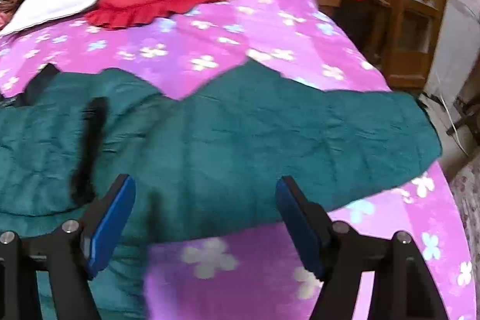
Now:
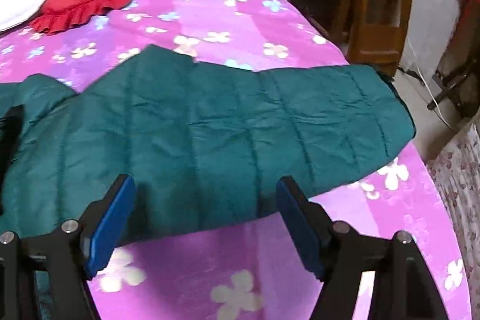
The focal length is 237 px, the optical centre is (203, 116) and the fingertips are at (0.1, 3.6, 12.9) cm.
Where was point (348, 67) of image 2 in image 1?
[393, 93]
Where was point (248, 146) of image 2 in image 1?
[325, 153]
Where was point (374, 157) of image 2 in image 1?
[411, 169]
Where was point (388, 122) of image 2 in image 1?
[422, 142]
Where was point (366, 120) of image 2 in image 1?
[406, 139]
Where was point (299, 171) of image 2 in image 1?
[361, 175]
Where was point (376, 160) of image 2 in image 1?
[412, 171]
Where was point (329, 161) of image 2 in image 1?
[382, 169]
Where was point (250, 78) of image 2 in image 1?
[322, 97]
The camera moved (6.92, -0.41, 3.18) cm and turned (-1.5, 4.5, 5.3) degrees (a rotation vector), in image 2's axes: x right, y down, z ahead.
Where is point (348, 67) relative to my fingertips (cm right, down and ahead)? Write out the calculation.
Match in image 1: (393, 93)
Lens distortion: too large to triangulate
Depth by eye ≈ 24.2 cm
Right of the camera ≈ 17.5 cm
Down from the camera ≈ -5.9 cm
From the fingertips = (right, down, depth) - fingertips = (17.5, -5.9, 24.2) - (0.1, 3.6, 12.9) = (17.4, -9.5, 11.3) cm
Between the fingers? no
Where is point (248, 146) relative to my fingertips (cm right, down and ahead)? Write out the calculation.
Match in image 1: (325, 153)
Lens distortion: too large to triangulate
Depth by eye ≈ 17.8 cm
Right of the camera = (x - centre x) · depth / focal length = (248 - 203) · 17.8 / 237 = 3.4 cm
Down from the camera = (y - centre y) · depth / focal length = (146 - 116) · 17.8 / 237 = 2.3 cm
From the fingertips = (right, down, depth) - fingertips = (3.4, 2.3, 17.8) - (0.1, 3.6, 12.9) = (3.3, -1.3, 4.9) cm
Between the fingers? no
